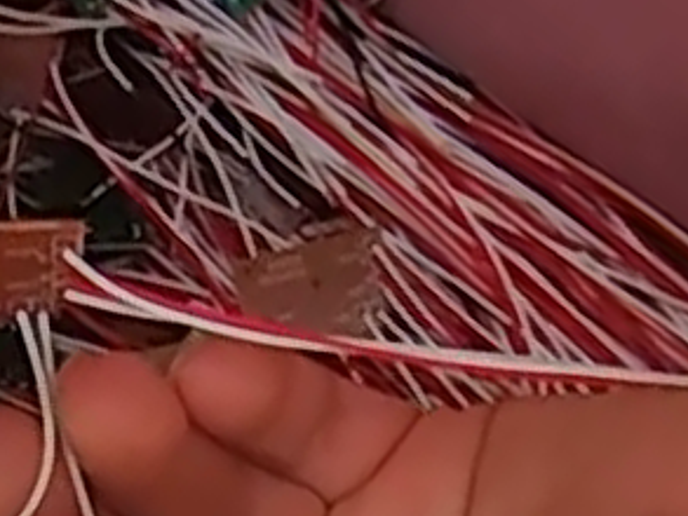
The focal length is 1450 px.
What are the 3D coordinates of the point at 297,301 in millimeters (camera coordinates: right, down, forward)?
(-9, 8, 268)

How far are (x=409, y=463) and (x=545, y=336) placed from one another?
0.203 feet

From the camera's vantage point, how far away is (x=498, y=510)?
0.202m

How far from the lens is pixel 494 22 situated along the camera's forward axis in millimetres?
255

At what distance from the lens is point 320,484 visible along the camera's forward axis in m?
0.212

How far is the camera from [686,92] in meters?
0.243

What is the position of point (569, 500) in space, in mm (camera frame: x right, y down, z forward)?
(30, 32, 191)

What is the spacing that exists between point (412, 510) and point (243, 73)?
10.3 centimetres

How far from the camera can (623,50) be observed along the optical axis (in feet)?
0.804

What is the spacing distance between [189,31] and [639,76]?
8.3cm

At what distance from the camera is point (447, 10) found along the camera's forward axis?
0.259m

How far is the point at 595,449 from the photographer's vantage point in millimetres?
191

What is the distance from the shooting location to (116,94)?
0.280m

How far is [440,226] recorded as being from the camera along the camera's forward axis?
27.2cm

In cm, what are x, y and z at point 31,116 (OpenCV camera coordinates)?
(-5.9, -2.7, 27.4)
